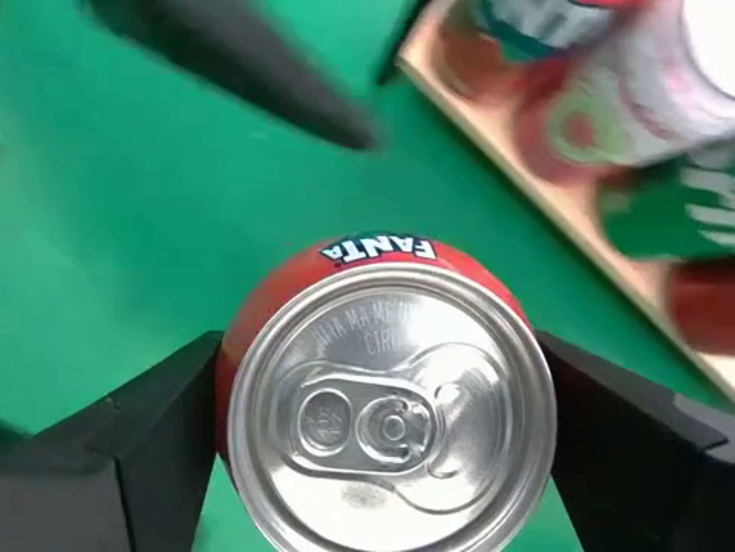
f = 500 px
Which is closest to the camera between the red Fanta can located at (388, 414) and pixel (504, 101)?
the red Fanta can located at (388, 414)

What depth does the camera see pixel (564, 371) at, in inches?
3.5 inches

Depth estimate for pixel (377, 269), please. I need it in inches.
3.2 inches

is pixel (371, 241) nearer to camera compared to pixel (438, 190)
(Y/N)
Y

